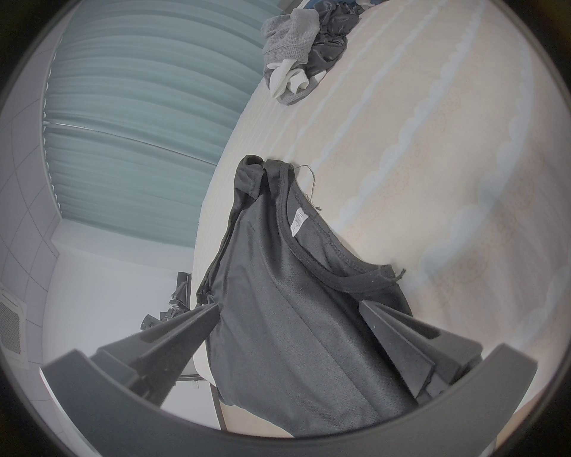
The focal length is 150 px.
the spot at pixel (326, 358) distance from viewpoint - 10.0 cm
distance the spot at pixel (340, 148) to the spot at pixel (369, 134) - 3.5 cm
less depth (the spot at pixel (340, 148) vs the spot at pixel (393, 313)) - the spot at pixel (393, 313)
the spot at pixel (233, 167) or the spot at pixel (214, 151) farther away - the spot at pixel (214, 151)
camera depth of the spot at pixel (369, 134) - 12.2 cm
